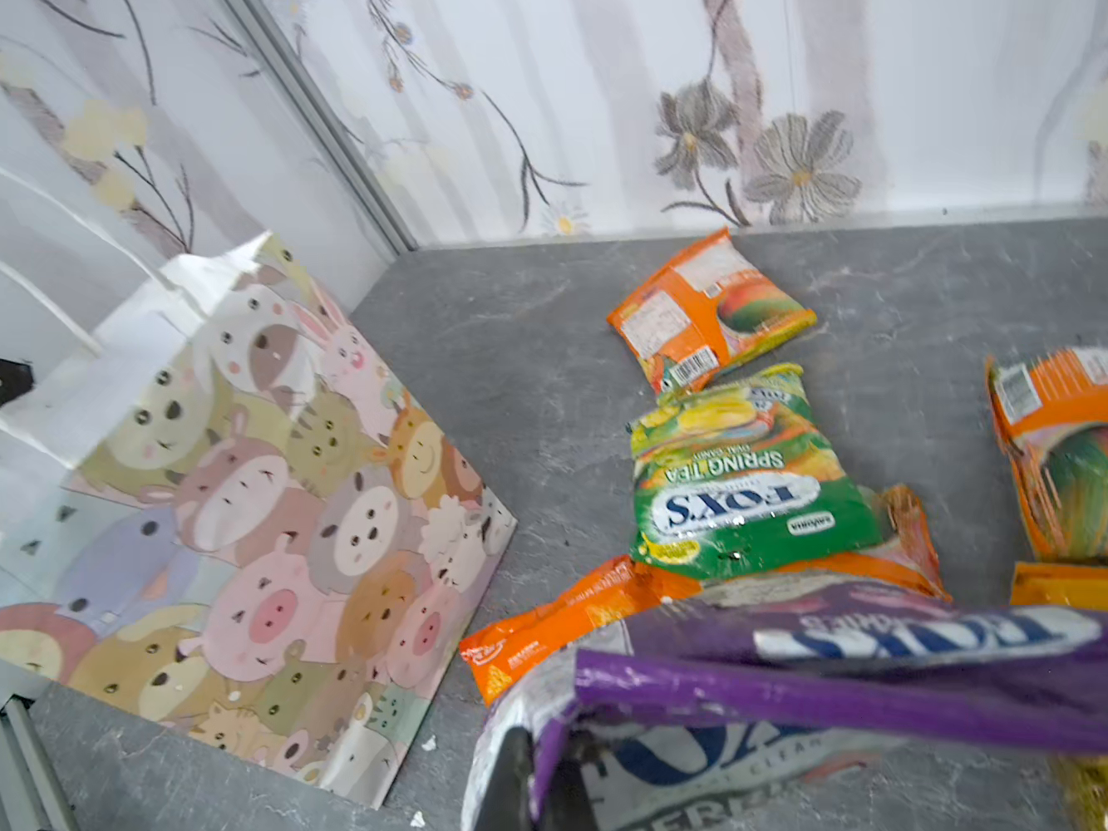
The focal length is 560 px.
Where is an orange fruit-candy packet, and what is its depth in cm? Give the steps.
Pixel: (709, 311)
Endpoints: (638, 360), (764, 276)
Apparent size = √((764 - 638)² + (360 - 276)²) = 151 px
Real size ≈ 11.9 cm
Distance from the camera = focal length × real size / apparent size = 560 × 11.9 / 151 = 44.1 cm
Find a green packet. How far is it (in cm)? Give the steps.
Pixel: (748, 502)
Endpoints: (634, 500), (835, 453)
Apparent size = √((835 - 634)² + (500 - 453)²) = 206 px
Real size ≈ 12.4 cm
Distance from the camera = focal length × real size / apparent size = 560 × 12.4 / 206 = 33.7 cm
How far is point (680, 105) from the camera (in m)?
0.538
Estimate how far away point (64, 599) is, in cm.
22.2
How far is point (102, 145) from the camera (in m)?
0.620
